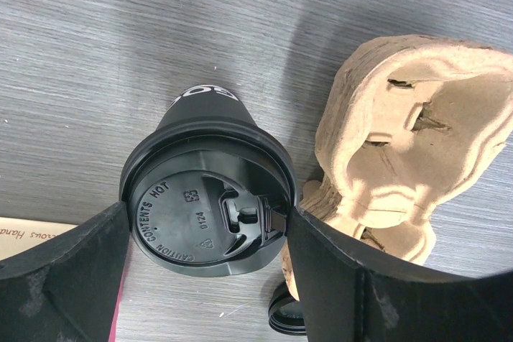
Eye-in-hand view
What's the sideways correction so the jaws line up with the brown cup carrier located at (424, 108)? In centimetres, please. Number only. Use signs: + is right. 15.3
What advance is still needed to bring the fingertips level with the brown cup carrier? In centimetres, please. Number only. 9.4
